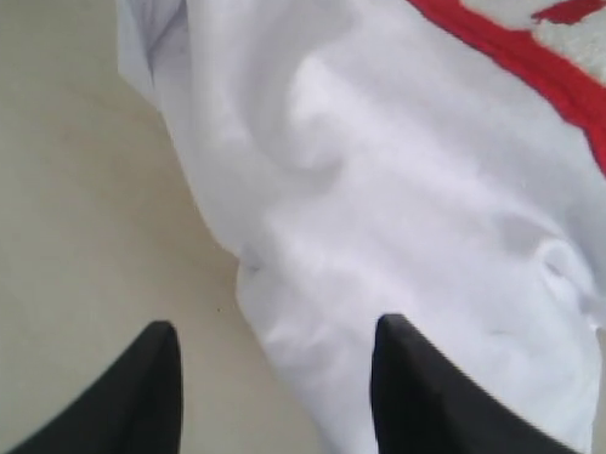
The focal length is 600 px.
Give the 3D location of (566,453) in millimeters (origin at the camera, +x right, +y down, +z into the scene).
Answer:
(32, 27, 76)

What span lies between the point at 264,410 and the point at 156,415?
20.3 cm

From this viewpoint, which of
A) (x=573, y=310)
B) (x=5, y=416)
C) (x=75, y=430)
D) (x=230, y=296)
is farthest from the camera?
(x=5, y=416)

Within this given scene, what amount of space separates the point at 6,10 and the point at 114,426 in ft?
1.194

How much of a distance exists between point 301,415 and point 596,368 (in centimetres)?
12.5

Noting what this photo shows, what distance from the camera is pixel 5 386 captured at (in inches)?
14.19

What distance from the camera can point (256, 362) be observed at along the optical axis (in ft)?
0.957

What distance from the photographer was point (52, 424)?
3.15 inches

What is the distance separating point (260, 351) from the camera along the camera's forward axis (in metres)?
0.291

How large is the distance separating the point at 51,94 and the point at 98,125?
0.140ft

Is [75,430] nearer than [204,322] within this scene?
Yes

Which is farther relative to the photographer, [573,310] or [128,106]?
[128,106]

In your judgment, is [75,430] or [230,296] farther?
[230,296]

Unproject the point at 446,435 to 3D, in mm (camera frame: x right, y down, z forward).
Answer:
(18, 27, 80)

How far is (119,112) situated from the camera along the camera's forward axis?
0.327 meters

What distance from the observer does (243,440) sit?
294 millimetres

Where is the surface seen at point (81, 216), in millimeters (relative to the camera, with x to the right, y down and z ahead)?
(-127, -6, 338)

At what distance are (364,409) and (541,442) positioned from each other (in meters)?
0.178

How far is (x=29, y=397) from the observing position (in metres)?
0.352

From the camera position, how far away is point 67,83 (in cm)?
34.3

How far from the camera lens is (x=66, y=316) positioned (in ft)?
1.121

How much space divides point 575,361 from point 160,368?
0.186 meters

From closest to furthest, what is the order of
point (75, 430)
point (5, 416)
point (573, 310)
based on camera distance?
1. point (75, 430)
2. point (573, 310)
3. point (5, 416)
